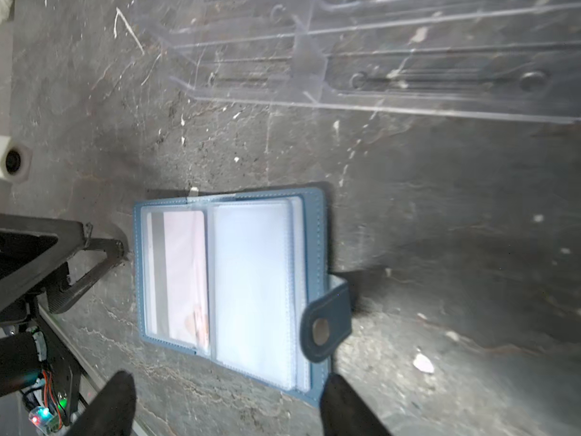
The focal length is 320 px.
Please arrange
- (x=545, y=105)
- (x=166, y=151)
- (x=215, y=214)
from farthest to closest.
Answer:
(x=166, y=151) > (x=215, y=214) > (x=545, y=105)

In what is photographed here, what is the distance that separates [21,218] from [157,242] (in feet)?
0.288

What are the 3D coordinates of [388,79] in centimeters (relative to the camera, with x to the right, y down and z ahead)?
(4.2, -5.8, 15.2)

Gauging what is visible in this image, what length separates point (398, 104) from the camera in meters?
0.151

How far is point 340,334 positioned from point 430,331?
0.122 ft

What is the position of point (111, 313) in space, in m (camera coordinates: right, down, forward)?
(-0.173, 0.087, 0.285)

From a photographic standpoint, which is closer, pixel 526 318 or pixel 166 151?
pixel 526 318

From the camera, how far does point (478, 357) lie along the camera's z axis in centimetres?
14.1

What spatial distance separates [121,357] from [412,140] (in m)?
0.288

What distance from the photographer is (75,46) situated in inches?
12.41

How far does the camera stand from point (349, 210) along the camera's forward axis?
0.164 meters

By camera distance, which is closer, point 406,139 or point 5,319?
point 406,139

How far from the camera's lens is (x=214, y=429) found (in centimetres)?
21.7

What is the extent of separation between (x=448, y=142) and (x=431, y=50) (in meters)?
0.036

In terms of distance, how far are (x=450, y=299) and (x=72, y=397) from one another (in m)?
0.383

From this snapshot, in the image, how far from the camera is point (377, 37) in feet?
0.506

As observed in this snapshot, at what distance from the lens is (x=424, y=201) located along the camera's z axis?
0.148 m

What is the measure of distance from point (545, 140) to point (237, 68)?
0.151 m

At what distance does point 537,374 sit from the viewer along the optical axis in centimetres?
13.3

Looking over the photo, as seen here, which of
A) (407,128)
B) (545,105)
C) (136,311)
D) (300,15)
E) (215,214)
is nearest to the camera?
(545,105)

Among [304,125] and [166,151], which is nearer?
[304,125]

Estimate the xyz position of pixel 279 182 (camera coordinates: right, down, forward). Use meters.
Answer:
(-0.008, -0.019, 0.184)

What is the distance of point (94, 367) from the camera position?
305mm
